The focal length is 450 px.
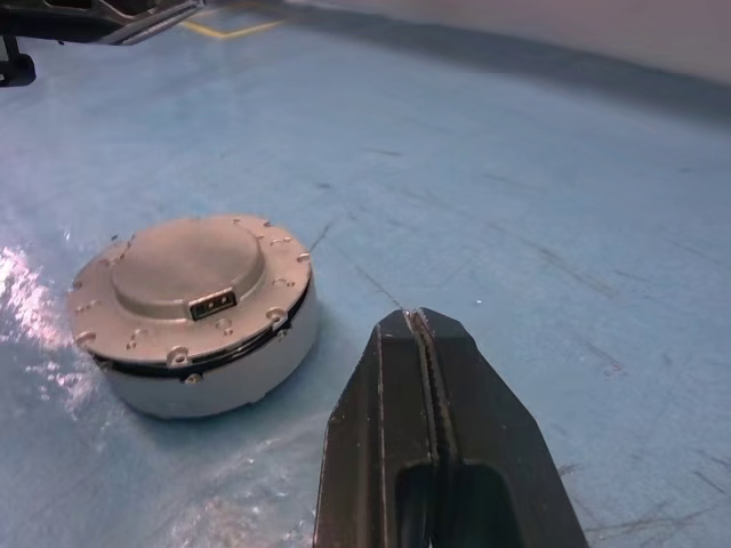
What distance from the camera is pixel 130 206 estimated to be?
1.032ft

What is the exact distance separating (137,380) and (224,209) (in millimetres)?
173

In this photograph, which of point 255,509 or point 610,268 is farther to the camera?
point 610,268

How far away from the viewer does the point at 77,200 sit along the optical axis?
322mm

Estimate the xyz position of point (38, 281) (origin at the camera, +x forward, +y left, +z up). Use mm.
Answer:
(250, 179, -3)

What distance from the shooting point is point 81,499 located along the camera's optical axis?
0.523ft

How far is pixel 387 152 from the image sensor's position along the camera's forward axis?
1.195 ft

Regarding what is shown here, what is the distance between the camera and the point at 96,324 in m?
0.166

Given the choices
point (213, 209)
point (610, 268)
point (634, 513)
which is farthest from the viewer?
point (213, 209)

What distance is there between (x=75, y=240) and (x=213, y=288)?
0.555 ft

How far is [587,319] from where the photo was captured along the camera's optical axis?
21.9 cm

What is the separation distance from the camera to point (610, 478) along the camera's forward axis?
0.161 meters

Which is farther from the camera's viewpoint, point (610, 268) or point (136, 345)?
point (610, 268)

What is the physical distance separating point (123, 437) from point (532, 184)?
0.934ft

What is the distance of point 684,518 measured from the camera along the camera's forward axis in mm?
149

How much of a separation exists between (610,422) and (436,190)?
0.188 meters

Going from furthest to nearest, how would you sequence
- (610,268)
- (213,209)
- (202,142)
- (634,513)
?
1. (202,142)
2. (213,209)
3. (610,268)
4. (634,513)

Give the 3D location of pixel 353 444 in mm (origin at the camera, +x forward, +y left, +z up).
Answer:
(63, 1, -24)

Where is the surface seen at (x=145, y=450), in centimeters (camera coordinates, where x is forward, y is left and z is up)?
(17.3, 8.2, -6.7)

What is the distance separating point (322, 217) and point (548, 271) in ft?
0.464

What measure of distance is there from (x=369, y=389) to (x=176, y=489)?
0.414 feet

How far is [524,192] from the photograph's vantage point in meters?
0.307

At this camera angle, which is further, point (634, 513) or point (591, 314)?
point (591, 314)
